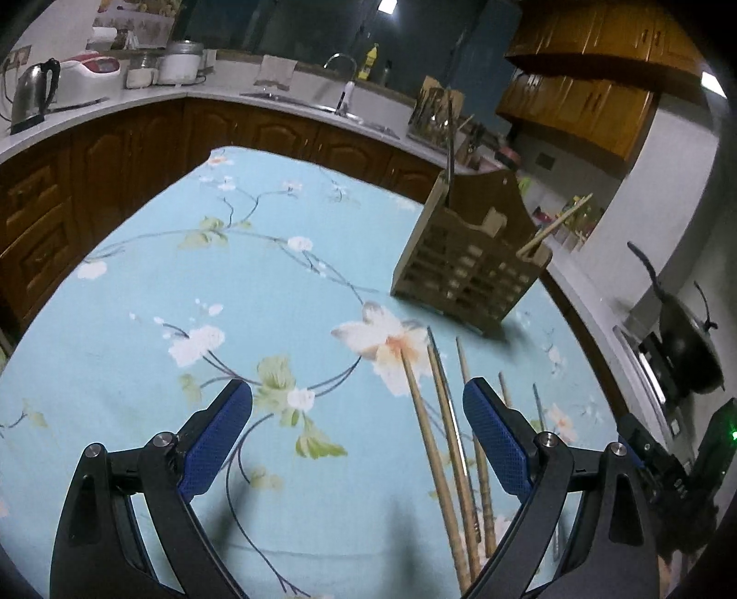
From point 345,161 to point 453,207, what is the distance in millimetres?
1055

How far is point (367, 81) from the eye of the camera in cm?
132.5

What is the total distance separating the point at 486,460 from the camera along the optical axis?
0.646ft

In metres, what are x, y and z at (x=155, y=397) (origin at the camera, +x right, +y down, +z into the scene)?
(-0.131, 0.062, 0.146)

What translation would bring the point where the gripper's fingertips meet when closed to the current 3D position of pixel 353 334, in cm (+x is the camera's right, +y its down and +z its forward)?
(-0.1, -0.6, 12.6)

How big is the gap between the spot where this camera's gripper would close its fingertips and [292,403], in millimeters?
79

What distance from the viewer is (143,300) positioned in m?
0.19

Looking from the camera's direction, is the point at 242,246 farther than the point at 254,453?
Yes

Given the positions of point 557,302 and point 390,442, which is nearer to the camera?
point 390,442

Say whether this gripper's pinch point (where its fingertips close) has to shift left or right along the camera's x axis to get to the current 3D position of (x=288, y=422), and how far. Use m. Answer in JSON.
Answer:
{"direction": "left", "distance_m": 0.044}

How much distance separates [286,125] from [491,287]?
1.19 meters

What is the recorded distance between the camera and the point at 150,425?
0.13m

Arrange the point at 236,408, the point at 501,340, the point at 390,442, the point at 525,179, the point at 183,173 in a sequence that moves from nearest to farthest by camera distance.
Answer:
the point at 236,408 → the point at 390,442 → the point at 501,340 → the point at 525,179 → the point at 183,173

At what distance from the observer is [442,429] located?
0.21 meters

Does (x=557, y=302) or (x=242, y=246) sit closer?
(x=242, y=246)

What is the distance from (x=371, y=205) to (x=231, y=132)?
3.387 feet

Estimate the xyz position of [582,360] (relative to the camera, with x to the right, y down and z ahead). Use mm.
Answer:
(433, 109, 402)

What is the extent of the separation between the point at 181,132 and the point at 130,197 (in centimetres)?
43.6

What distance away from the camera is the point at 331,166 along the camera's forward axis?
1.21 meters

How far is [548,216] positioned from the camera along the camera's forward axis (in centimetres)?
116.7

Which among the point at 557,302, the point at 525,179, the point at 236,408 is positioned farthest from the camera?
the point at 525,179

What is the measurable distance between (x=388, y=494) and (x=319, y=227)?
0.32 metres

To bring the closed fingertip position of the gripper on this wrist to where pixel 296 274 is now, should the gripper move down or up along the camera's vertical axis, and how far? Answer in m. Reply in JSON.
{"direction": "up", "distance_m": 0.064}

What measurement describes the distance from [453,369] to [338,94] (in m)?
1.75

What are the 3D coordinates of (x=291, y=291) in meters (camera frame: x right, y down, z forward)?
(-0.060, -0.011, 0.267)

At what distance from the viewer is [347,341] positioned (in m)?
0.25

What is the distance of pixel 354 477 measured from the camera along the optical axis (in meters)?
0.16
